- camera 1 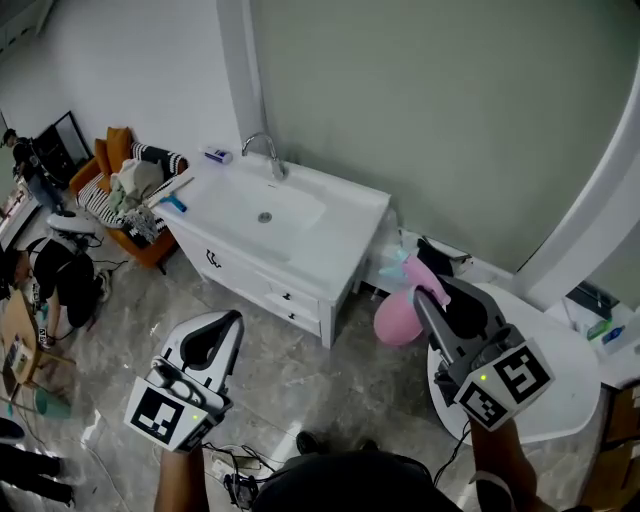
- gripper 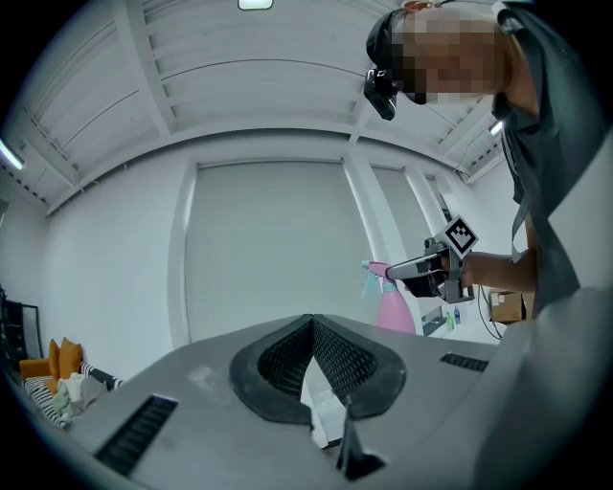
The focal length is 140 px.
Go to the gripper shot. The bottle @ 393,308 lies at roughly 25 cm from the camera.
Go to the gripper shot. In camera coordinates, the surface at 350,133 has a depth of 125 cm.
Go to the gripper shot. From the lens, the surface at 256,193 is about 115 cm away.
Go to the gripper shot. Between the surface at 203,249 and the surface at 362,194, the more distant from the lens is the surface at 362,194.
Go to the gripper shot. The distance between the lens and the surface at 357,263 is 115 cm.
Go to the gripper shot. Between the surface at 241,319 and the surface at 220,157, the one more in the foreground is the surface at 241,319.
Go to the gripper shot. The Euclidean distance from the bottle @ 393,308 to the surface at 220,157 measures 165 cm.
